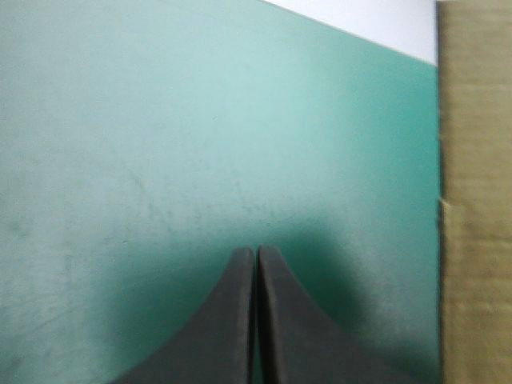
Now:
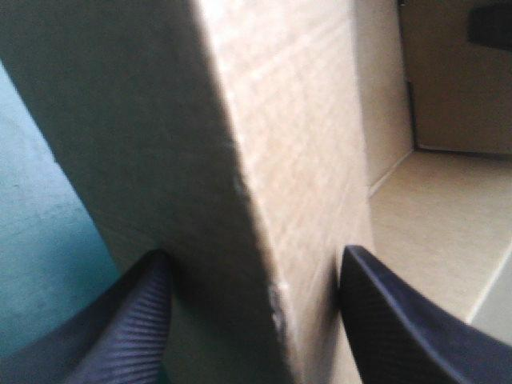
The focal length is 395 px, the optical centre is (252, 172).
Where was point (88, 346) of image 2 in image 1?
on the gripper
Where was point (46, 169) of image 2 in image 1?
[164, 234]
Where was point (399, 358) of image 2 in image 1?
on the gripper
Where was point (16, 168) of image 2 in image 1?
[140, 228]
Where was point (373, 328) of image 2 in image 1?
on the gripper
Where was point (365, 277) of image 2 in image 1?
on the gripper
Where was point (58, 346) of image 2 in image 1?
on the gripper
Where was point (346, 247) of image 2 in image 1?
on the gripper
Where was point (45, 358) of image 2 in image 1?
on the gripper
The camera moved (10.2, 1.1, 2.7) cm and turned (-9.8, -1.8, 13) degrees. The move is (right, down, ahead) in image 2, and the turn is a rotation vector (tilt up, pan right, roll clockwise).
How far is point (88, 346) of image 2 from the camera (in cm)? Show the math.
In image 1: it moves with the camera, so can't triangulate
Depth by eye: about 7.0 cm
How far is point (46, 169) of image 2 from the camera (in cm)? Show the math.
In image 1: (164, 234)
Lens distortion: small
Without the rotation = (164, 234) rotated by (9.8, 1.8, -13) degrees = (186, 183)
Disparity in x = 186 - 46 = 140 px
Pixels from centre = 186 - 252 = -66 px
Depth = (focal length * move right - pixels from centre * move ahead) / disparity = (395 * 10.2 - (-66) * 2.7) / 140 = (4029 - (-178.2)) / 140 = 4207.2 / 140 = 30.1 cm
